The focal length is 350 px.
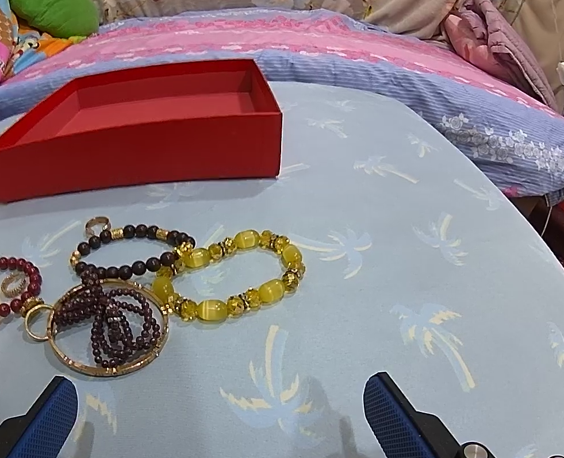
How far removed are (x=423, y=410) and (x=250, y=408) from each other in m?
0.076

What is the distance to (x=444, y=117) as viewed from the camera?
55.8 centimetres

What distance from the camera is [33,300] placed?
0.153 metres

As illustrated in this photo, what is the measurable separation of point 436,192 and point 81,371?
0.279 m

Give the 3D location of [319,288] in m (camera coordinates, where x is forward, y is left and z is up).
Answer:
(0.185, -0.020, -0.031)

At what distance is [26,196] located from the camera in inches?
9.22

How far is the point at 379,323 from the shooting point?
168 millimetres

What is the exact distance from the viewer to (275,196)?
25.0 centimetres

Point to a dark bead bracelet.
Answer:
(132, 250)

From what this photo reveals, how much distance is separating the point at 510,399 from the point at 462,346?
4.0 cm

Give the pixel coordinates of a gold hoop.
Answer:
[109,329]

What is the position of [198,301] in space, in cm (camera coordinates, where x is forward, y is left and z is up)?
(17.2, 4.1, -3.6)

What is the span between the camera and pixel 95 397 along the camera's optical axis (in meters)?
0.123

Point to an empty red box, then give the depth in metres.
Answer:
(138, 147), 0.232 metres

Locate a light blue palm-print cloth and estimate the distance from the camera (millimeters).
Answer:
(421, 297), 185 millimeters

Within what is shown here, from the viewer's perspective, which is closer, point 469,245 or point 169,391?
point 169,391

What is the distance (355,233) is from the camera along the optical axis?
22.4cm

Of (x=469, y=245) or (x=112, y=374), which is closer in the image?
(x=112, y=374)

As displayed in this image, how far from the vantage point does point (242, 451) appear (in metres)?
0.114

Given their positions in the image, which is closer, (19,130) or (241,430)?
(241,430)

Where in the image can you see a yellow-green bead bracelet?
(236, 277)

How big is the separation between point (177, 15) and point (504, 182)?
1.152 m
